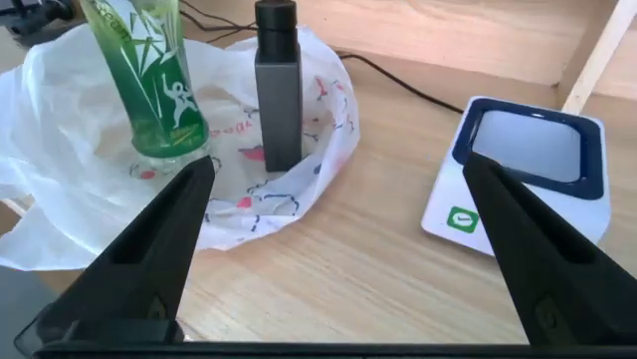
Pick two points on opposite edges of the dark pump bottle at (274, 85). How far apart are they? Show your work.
Physical span ≈ 3.5 cm
Opposite edges: (256, 86), (300, 84)
Span in pixels = sqrt((300 - 256)^2 + (86 - 84)^2) = 44 px
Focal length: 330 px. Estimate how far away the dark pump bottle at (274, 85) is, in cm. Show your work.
Distance from the camera = focal length * physical span / span in pixels = 330 * 3.5 / 44 = 26.2 cm
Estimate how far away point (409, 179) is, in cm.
34.0
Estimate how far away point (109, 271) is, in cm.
7.1
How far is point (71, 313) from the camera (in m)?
0.062
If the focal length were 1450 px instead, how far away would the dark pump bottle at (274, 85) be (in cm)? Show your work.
Distance from the camera = focal length * physical span / span in pixels = 1450 * 3.5 / 44 = 115.3 cm
